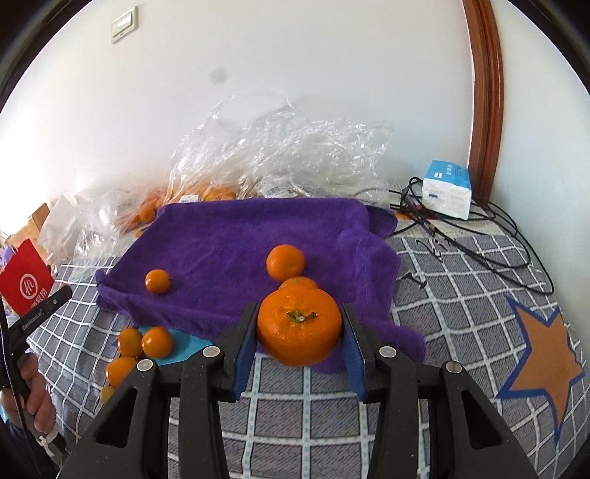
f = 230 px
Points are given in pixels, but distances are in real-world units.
Input: Please compute the straight-line distance between the spot at pixel [313, 235] and the spot at pixel [171, 111].
Output: Approximately 42.3 cm.
Input: Please compute the straight-line distance between the spot at pixel [453, 209] and the spot at pixel [485, 180].
Output: Approximately 21.9 cm.
Input: Please compute the straight-line distance between the spot at pixel [394, 136] and the spot at pixel [348, 124].
Output: Approximately 15.2 cm.
Input: If I'm looking through this camera, how far away is the spot at pixel [332, 436]?
Output: Approximately 12.5 cm.
Input: Out of the spot at pixel [453, 209] and the spot at pixel [171, 111], which is closer in?
Output: The spot at pixel [453, 209].
Input: Is it the spot at pixel [313, 235] or the spot at pixel [485, 180] that's farther from the camera?
Output: The spot at pixel [485, 180].
Input: The spot at pixel [348, 124] and the spot at pixel [394, 136]: which of them is farther from the lens?
Output: The spot at pixel [394, 136].
